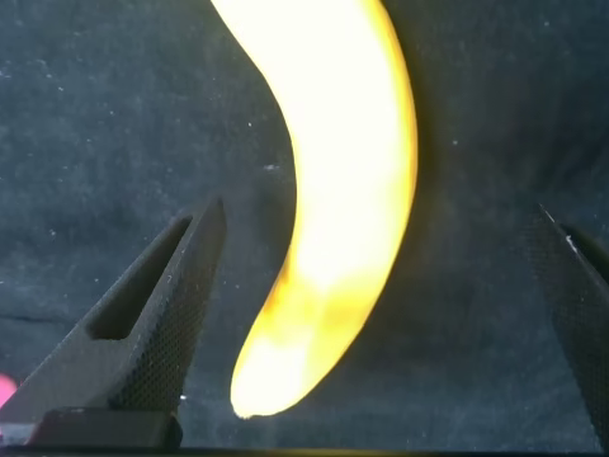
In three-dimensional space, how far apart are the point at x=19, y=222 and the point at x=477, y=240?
167 millimetres
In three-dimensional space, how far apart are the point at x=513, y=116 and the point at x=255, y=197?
86 millimetres
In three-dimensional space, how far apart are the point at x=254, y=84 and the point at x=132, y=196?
60 millimetres
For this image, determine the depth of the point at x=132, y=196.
149 millimetres
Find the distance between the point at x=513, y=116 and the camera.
117 millimetres
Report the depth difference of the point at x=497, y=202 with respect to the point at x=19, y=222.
-29 millimetres
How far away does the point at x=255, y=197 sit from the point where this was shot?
144 millimetres
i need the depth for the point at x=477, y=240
140 millimetres
